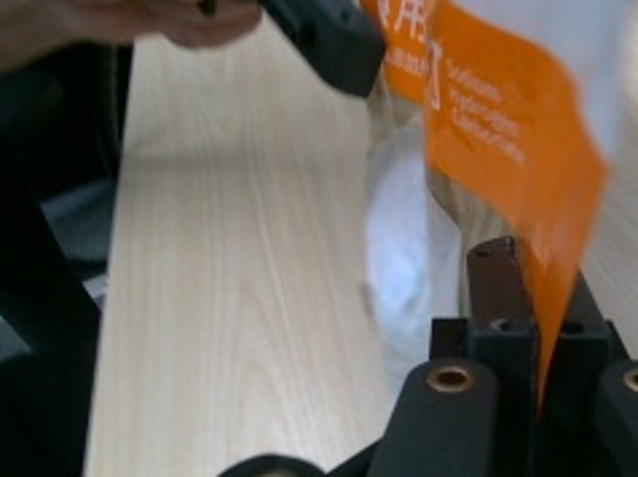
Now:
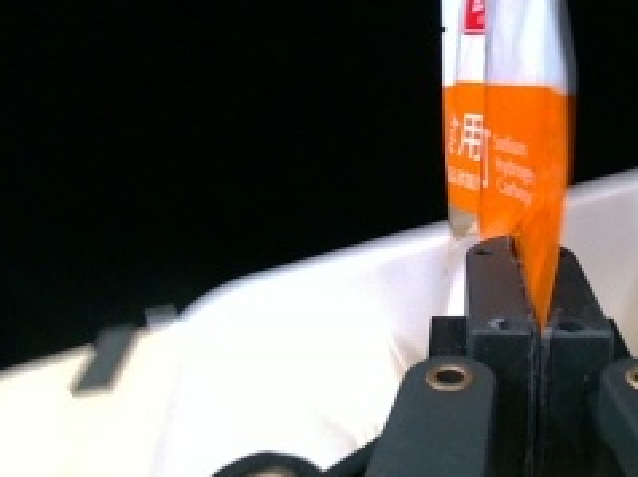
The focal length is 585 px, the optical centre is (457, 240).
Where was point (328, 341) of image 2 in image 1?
out of view
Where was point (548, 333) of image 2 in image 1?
on the gripper
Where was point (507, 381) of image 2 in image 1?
on the gripper
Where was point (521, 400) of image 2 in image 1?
on the gripper
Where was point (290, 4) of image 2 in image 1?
out of view
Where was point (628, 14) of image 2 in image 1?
out of view
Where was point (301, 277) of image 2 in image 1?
out of view
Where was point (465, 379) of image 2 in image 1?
on the gripper
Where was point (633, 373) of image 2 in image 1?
on the gripper
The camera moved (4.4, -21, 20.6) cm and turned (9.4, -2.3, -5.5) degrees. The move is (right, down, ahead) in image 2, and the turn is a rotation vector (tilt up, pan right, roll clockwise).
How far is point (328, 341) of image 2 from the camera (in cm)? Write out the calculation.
In image 1: out of view, so can't triangulate
Depth ≈ 21.7 cm
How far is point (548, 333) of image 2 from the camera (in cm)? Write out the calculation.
In image 1: it moves with the camera, so can't triangulate
Depth ≈ 7.8 cm
